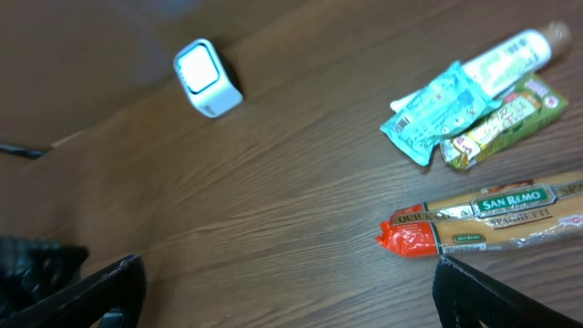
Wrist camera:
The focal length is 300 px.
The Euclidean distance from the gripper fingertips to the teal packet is 36.6 centimeters.
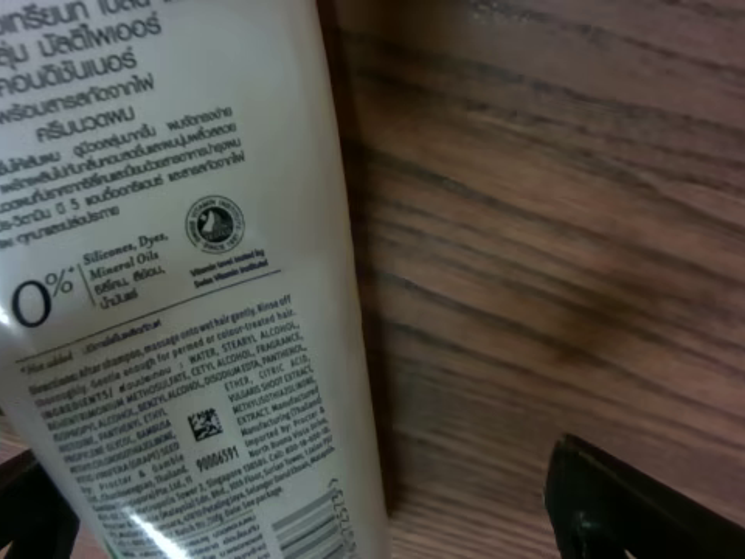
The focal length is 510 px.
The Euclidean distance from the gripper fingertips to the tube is 6.6 centimeters.
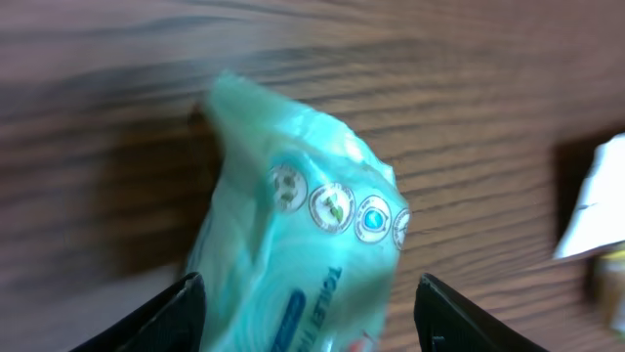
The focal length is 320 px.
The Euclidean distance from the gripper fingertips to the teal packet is 2.2 centimeters.
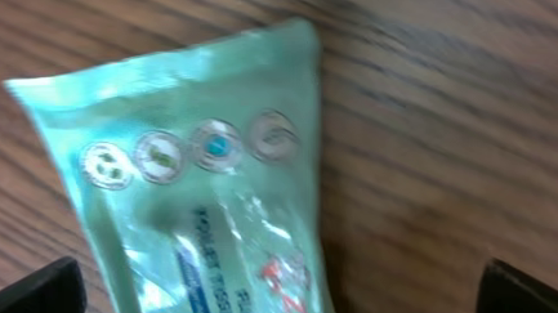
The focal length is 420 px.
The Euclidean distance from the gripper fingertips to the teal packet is 4.9 centimeters.
